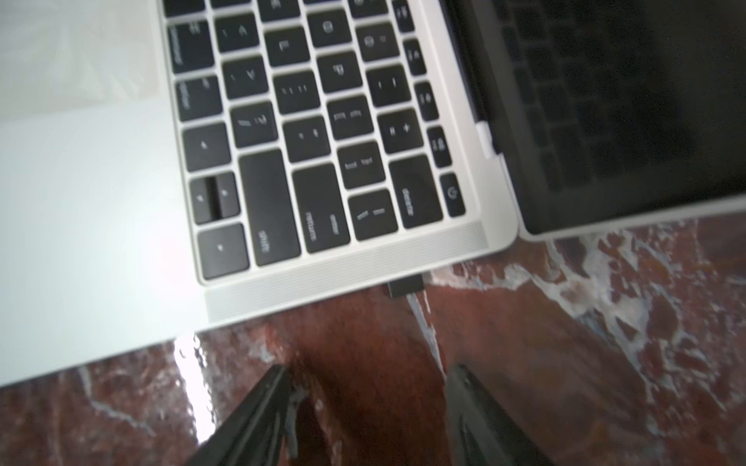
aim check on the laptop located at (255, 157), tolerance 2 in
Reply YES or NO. NO
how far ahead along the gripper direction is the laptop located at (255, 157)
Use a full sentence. Ignoring sideways offset, the laptop located at (255, 157) is ahead of the fingertips along the gripper's axis by 3.8 cm.
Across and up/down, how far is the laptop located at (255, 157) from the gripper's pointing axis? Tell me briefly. Go 4.4 cm to the left and 6.6 cm up.
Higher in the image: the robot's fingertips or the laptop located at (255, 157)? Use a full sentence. In the image, the laptop located at (255, 157) appears higher than the robot's fingertips.
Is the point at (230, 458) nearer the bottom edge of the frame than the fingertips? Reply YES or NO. YES.
